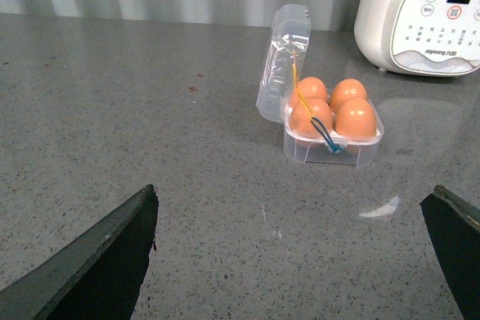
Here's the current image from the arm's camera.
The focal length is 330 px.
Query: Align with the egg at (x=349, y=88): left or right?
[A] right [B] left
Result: [A] right
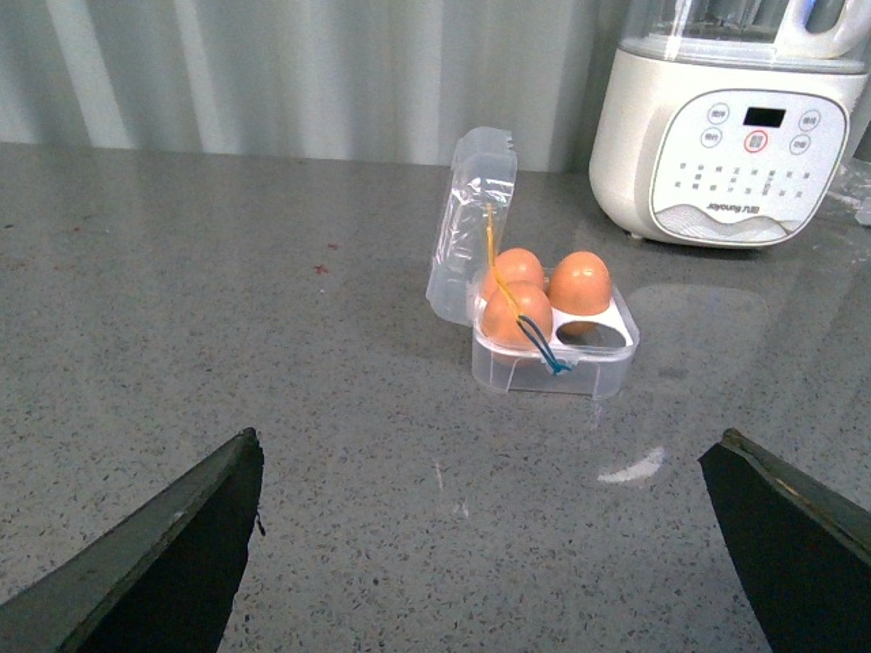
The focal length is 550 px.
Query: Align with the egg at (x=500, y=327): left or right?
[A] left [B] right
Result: [B] right
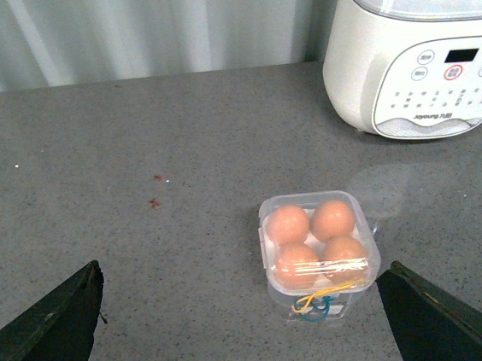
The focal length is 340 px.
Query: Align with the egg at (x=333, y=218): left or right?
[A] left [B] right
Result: [B] right
